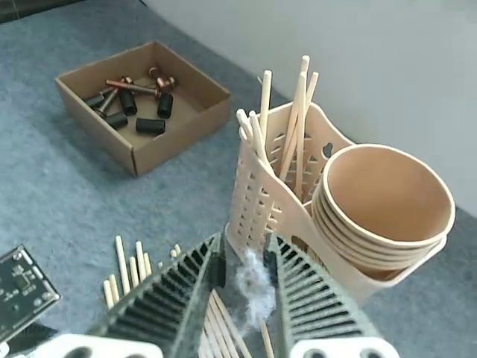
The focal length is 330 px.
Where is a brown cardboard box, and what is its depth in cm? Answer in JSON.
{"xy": [146, 152], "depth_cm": 36.9}
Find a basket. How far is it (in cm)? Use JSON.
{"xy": [265, 206], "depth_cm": 25.3}
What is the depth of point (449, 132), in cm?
39.7
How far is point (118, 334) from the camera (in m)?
0.08
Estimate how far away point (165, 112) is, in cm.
44.5
